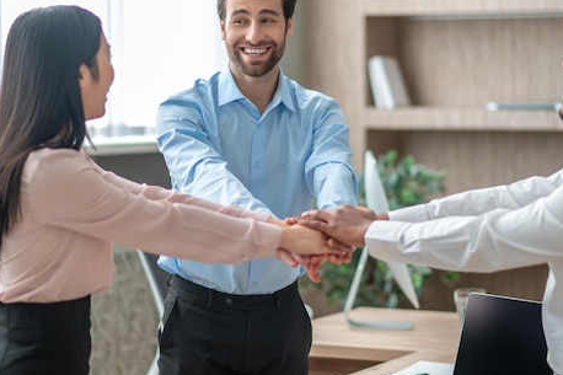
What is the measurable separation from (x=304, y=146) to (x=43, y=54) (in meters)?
1.02

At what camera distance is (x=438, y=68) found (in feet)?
17.8

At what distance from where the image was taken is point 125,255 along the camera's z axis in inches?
174

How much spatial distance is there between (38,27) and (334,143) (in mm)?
1055

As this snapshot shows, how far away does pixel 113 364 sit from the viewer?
14.3ft

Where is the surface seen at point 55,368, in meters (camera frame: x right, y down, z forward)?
(-0.40, 0.32, 2.16)

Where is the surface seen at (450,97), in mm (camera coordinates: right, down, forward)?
(756, -402, 5408)

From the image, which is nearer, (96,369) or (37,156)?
(37,156)

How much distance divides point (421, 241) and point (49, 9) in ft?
2.64

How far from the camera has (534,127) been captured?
4939mm

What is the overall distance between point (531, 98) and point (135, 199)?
324 cm

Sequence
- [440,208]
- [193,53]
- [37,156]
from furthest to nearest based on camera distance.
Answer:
1. [193,53]
2. [440,208]
3. [37,156]

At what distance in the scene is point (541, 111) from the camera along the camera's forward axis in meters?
4.92

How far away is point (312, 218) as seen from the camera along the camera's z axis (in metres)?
2.73

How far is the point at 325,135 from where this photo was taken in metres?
3.05

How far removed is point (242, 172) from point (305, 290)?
8.03ft

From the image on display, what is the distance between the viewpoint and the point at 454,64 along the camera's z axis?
5388 millimetres

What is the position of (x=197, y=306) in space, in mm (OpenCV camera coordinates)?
(-200, 283, 2882)

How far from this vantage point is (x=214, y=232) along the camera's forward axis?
242 cm

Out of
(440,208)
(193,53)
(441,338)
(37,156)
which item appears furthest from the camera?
(193,53)

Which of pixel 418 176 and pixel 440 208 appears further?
pixel 418 176

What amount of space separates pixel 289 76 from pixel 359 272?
1442mm
